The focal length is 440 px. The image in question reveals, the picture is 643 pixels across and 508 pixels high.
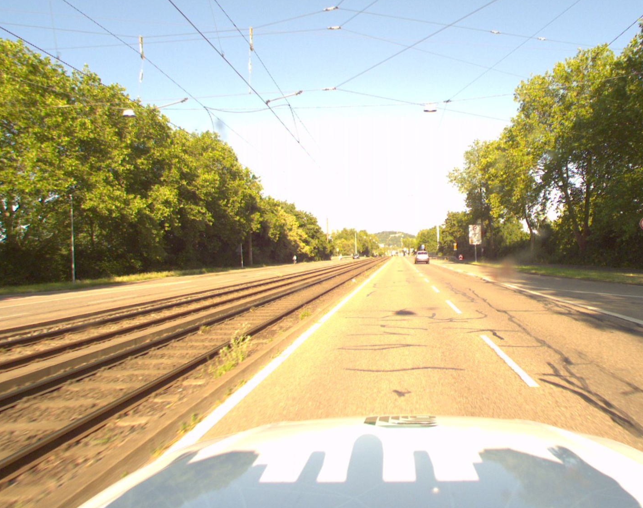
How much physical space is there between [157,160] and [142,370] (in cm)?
4020

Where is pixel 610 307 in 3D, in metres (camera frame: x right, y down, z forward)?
(7.57, 1.40, 10.40)

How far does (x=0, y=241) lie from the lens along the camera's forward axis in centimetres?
3651

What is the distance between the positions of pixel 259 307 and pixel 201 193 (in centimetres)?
3897

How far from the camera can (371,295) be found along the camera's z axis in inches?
636

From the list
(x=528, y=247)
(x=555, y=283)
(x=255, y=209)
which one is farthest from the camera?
(x=255, y=209)

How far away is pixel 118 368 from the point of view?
24.3 ft

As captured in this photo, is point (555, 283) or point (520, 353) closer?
point (520, 353)

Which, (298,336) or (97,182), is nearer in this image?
(298,336)

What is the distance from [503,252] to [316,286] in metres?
40.4

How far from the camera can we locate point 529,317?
9528 millimetres

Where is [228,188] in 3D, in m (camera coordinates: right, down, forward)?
(-11.23, -8.25, 58.78)

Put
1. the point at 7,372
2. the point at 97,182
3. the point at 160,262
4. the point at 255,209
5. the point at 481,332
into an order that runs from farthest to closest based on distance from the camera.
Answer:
the point at 255,209, the point at 160,262, the point at 97,182, the point at 481,332, the point at 7,372

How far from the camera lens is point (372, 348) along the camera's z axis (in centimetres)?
707

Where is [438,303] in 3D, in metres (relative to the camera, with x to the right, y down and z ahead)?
(3.61, 1.48, 12.84)

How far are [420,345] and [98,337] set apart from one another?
24.3 ft

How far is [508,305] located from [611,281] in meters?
12.4

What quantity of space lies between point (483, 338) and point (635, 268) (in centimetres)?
2890

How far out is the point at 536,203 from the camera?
34.4 meters

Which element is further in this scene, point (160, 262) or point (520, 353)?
point (160, 262)

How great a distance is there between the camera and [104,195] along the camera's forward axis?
111 feet

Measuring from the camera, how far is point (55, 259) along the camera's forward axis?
41790mm

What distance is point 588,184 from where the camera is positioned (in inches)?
1164
